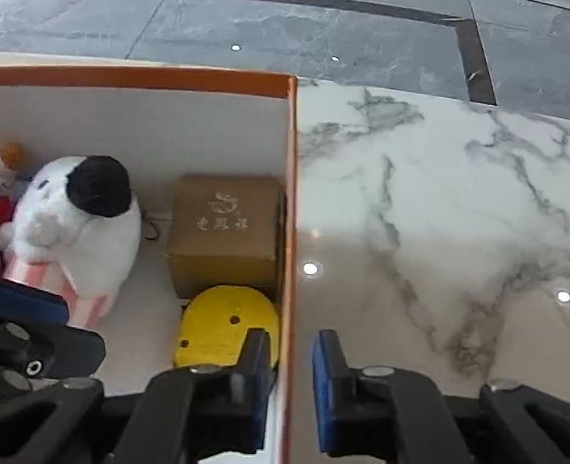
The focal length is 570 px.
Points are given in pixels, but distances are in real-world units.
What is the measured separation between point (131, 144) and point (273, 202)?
86 millimetres

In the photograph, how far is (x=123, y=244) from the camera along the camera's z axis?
0.289 metres

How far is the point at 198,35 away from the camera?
125.5 centimetres

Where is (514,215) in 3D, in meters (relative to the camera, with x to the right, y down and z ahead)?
(0.164, -0.011, 0.393)

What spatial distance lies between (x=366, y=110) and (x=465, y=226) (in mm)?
133

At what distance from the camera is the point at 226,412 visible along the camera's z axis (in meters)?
0.092

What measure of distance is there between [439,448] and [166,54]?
48.72 inches

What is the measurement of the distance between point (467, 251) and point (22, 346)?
29.7 cm

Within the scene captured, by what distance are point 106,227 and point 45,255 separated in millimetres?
35

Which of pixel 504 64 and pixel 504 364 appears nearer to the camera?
pixel 504 364

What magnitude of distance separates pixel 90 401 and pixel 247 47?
1232 mm

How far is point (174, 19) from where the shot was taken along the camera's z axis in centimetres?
129.9

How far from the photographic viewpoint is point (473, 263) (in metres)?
0.363

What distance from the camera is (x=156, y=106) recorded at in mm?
296

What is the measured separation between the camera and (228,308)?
0.306m

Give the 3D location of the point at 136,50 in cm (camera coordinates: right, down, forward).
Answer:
(-33.1, -40.0, 121.4)

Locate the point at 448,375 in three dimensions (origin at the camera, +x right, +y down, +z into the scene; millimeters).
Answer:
(92, 82, 312)

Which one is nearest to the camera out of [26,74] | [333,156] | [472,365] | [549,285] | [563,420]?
[563,420]

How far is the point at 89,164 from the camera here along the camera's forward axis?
0.900ft

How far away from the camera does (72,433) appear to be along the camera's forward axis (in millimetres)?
73

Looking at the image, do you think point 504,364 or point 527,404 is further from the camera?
point 504,364

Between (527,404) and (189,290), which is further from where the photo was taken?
(189,290)

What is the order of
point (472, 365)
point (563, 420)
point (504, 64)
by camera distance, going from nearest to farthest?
point (563, 420)
point (472, 365)
point (504, 64)
